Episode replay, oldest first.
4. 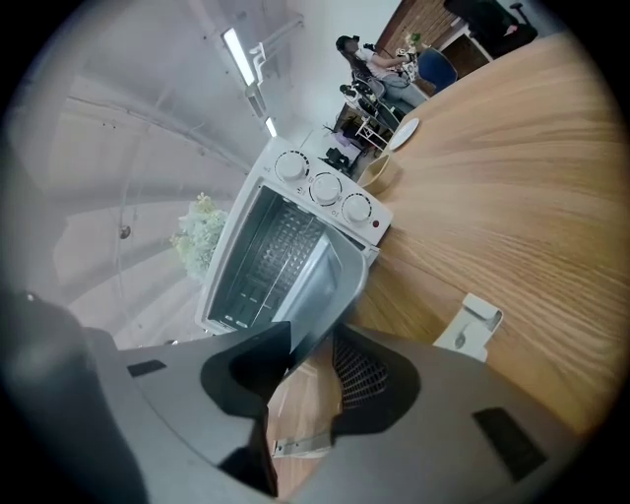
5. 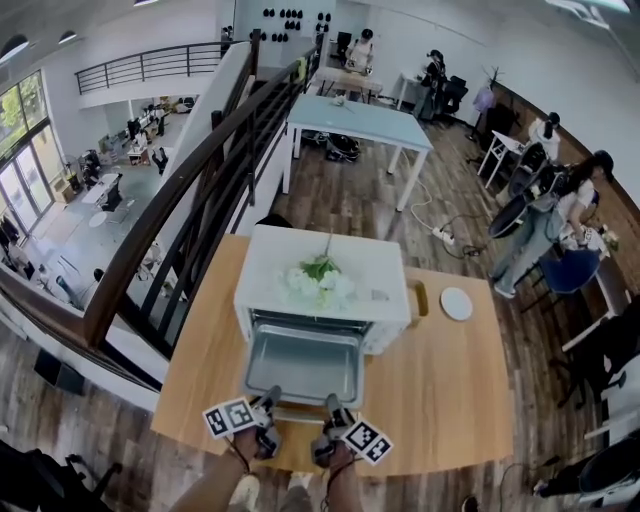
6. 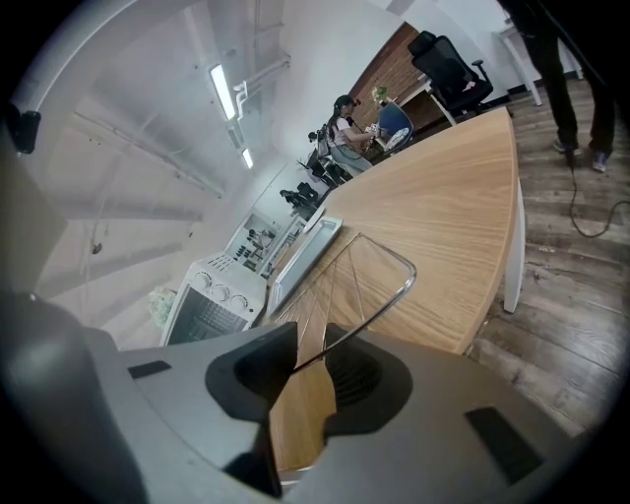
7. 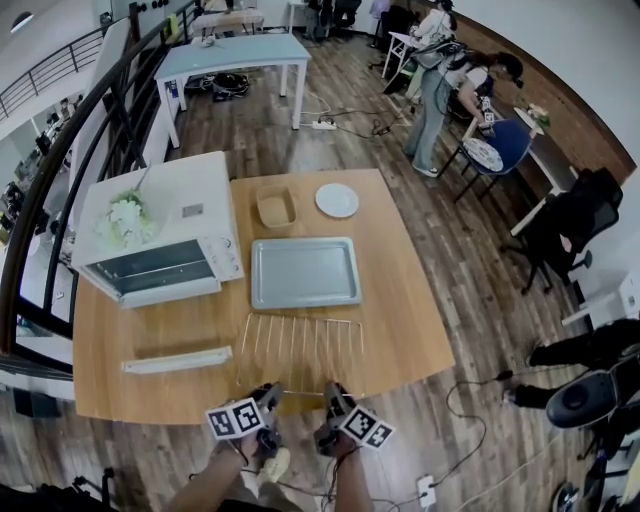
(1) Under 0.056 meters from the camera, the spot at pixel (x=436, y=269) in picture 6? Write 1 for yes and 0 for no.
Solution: 0
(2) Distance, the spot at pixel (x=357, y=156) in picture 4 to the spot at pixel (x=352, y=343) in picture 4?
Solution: I get 5.374 meters.
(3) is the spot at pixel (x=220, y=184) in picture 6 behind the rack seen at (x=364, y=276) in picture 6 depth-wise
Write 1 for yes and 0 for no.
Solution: 1
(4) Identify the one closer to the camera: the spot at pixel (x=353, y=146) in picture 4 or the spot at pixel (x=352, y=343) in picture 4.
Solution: I'd say the spot at pixel (x=352, y=343) in picture 4.
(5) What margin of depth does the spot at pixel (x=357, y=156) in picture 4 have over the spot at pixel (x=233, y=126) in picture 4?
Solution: The gap is 1.539 meters.
